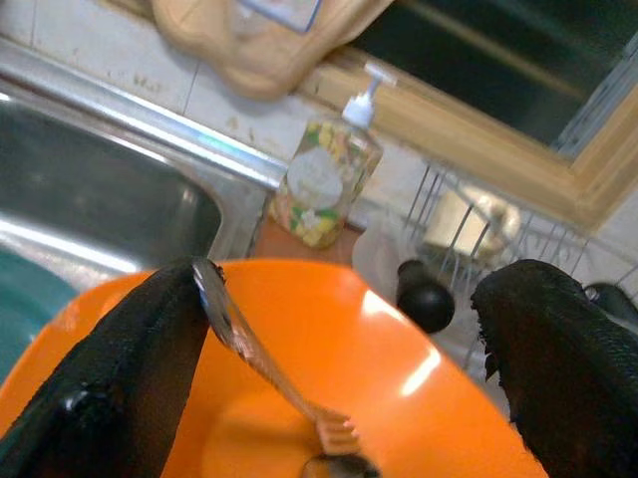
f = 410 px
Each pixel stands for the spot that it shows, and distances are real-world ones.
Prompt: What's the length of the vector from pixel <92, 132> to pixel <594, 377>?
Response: 48.4 centimetres.

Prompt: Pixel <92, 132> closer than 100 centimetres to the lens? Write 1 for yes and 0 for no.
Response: 1

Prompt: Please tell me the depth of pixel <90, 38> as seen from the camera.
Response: 47.7 centimetres.

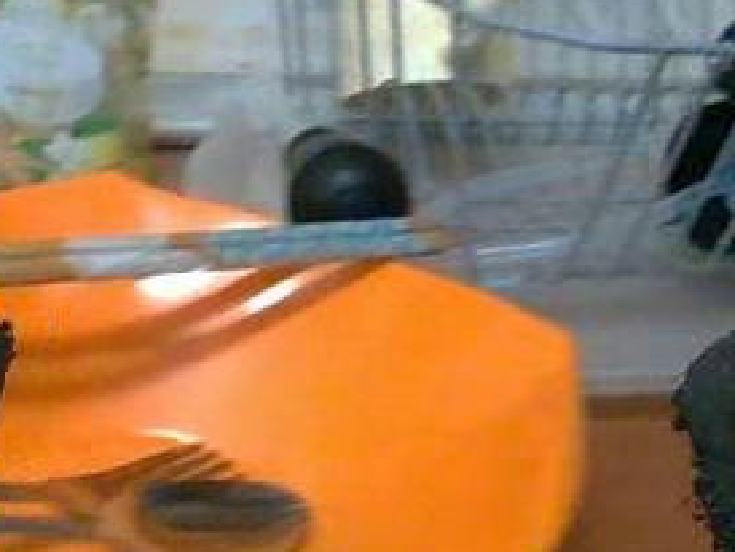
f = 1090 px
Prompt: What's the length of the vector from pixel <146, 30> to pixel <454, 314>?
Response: 25.8 centimetres.

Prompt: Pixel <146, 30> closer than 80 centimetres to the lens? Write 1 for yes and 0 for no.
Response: 1

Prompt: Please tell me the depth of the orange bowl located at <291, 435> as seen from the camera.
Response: 29.8 centimetres.

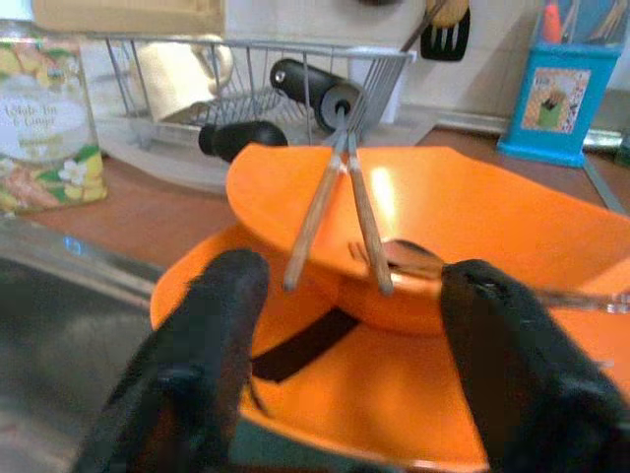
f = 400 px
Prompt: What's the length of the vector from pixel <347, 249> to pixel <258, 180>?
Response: 7.2 centimetres.

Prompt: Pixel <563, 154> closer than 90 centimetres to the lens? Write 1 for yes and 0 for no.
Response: 1

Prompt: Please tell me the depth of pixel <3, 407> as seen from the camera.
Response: 29.0 centimetres.

